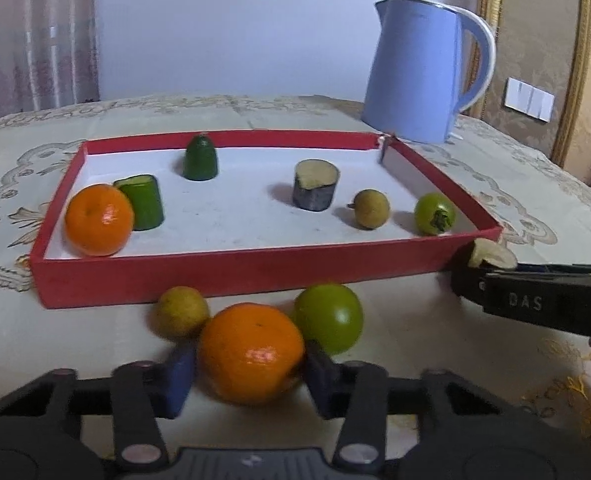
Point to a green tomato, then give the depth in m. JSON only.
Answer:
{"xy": [434, 213], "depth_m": 0.272}

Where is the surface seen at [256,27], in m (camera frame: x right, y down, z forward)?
(-0.102, -0.659, 1.009)

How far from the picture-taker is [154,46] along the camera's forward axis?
104.8 cm

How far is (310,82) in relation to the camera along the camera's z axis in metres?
1.10

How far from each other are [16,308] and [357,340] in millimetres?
184

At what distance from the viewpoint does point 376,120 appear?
1.823 feet

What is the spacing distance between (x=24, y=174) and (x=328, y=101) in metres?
0.54

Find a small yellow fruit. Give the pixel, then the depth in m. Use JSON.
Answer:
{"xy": [182, 313], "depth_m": 0.159}

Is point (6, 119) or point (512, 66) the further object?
point (512, 66)

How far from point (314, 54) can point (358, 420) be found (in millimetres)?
1152

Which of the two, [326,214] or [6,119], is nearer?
[326,214]

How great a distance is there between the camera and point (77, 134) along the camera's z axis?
1.306ft

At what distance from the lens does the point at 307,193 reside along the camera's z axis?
0.916 ft

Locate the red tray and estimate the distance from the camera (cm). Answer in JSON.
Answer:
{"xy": [212, 278], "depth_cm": 18.6}

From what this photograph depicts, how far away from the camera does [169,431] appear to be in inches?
4.95

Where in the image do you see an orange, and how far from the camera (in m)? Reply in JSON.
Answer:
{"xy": [252, 353], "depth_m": 0.125}

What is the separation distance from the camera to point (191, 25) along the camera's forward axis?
3.309 feet

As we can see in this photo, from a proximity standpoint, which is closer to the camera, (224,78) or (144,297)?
(144,297)

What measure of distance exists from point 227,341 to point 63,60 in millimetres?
1288

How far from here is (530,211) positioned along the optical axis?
0.39 metres

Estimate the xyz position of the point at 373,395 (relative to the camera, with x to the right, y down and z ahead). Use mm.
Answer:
(20, 37, 84)
